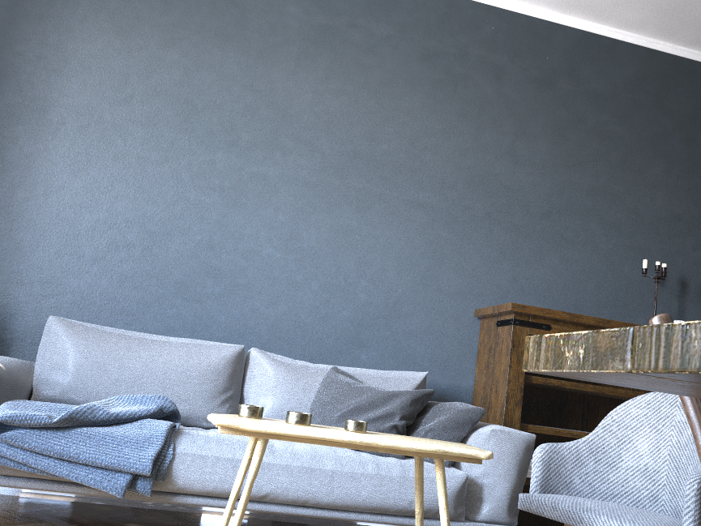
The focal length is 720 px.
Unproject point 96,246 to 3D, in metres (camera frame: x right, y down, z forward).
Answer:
(-1.22, -0.08, 3.47)

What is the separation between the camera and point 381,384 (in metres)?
3.33

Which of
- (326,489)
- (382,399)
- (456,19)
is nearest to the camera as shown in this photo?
(326,489)

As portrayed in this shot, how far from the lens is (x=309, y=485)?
2.60m

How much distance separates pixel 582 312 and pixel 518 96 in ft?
4.21

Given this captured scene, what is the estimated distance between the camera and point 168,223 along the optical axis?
3.57 m

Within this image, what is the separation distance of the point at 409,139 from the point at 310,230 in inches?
29.8

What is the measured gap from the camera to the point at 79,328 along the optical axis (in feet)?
10.2

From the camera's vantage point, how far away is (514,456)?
9.33 feet

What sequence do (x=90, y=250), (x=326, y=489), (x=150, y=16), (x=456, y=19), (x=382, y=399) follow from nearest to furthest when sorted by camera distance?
(x=326, y=489)
(x=382, y=399)
(x=90, y=250)
(x=150, y=16)
(x=456, y=19)

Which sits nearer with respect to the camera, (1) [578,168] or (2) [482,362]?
(2) [482,362]

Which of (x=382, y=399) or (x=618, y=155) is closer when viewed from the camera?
(x=382, y=399)

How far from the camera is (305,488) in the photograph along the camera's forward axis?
102 inches

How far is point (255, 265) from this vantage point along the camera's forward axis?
11.9 ft

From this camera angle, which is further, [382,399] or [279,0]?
[279,0]

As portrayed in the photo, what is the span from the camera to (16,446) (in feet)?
7.84

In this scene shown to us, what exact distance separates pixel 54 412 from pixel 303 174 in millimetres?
1728

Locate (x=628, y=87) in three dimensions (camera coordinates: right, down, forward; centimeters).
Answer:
(167, -106, 428)

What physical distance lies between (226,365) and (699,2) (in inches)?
126

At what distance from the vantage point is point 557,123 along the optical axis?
163 inches

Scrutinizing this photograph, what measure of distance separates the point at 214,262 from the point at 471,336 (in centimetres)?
140

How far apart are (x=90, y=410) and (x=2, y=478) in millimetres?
339

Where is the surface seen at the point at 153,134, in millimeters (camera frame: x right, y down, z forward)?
(-985, -645, 3612)
